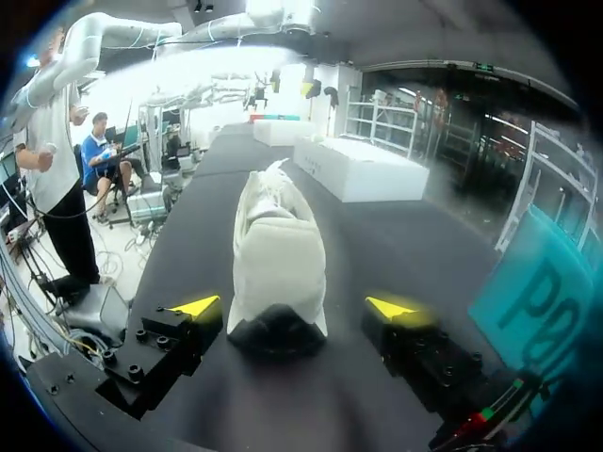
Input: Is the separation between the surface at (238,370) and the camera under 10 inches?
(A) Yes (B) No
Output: (A)
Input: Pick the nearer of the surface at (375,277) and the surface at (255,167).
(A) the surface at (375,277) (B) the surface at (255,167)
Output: (A)
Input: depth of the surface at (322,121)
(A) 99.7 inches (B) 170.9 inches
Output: (B)
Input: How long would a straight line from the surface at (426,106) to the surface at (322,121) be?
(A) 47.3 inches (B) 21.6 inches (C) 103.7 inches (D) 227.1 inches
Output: (C)
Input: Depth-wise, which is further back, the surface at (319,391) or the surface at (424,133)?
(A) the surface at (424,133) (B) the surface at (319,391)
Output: (A)
